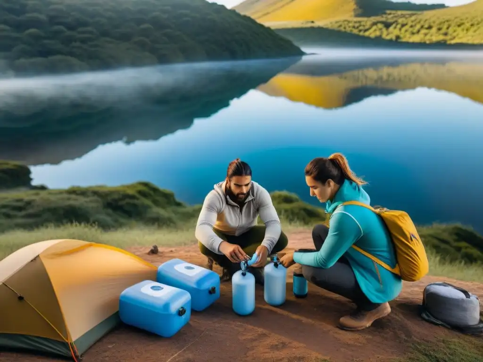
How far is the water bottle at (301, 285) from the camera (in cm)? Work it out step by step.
Opposite edges: (300, 273), (300, 298)
Actual span ~ 23.8 cm
Apparent span = 298 - 273 = 25 px
Focal length ~ 390 px
Distance = focal length * actual span / apparent span = 390 * 23.8 / 25 = 371.3 cm
